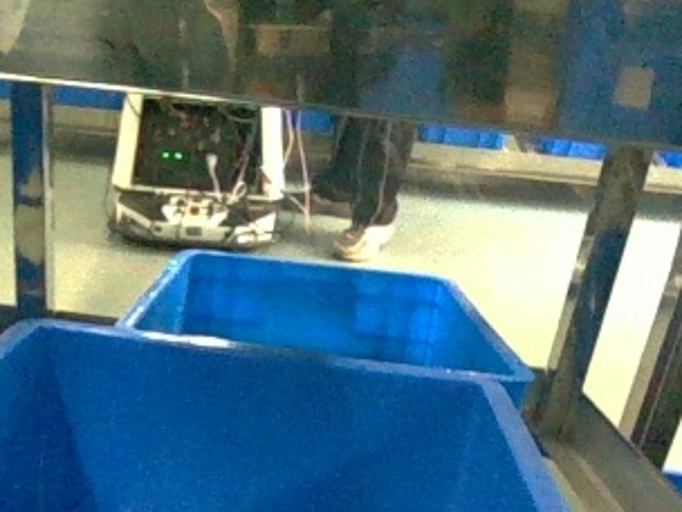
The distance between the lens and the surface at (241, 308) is 108 centimetres.
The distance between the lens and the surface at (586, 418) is 105 centimetres.
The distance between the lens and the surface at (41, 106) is 97 centimetres.
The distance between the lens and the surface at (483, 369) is 83 centimetres.
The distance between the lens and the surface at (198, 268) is 107 centimetres.
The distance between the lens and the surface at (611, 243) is 103 centimetres.
